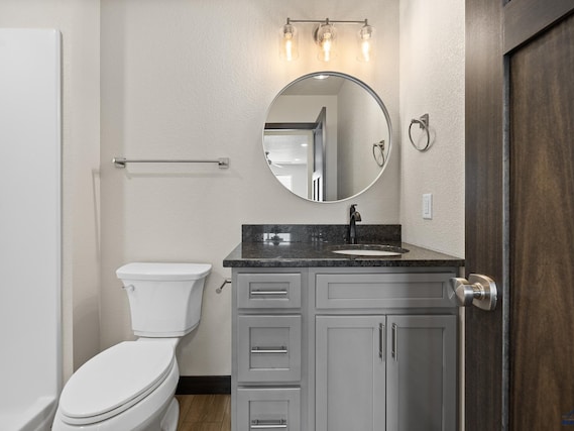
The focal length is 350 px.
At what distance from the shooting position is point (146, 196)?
1.97 meters

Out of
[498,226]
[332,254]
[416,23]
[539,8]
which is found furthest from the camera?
[416,23]

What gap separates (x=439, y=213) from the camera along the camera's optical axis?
1.52 m

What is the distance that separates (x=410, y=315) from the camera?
134 centimetres

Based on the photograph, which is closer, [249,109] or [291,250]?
[291,250]

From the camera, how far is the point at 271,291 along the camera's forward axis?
4.36ft

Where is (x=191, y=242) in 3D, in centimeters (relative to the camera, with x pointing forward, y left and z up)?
(198, 55, -16)

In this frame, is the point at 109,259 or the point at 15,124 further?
the point at 109,259

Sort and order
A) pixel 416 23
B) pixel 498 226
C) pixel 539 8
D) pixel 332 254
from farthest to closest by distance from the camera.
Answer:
pixel 416 23
pixel 332 254
pixel 498 226
pixel 539 8

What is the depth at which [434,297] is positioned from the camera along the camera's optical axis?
1.35m

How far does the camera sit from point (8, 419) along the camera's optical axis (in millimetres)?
1601

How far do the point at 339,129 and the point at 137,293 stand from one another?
1398mm

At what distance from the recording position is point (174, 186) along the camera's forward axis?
1.98 m

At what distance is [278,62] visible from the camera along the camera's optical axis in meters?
1.98

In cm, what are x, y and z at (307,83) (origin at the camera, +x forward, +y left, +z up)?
(198, -11, 76)

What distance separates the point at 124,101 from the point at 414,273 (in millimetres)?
1777

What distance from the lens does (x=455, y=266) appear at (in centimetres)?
135

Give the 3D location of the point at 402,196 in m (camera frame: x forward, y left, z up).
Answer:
(1.99, -0.66, 0.11)

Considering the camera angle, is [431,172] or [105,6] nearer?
[431,172]

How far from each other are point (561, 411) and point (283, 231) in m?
1.56

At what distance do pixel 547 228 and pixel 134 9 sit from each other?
225 cm

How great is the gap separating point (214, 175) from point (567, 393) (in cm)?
177

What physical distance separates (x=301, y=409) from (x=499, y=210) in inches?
42.6
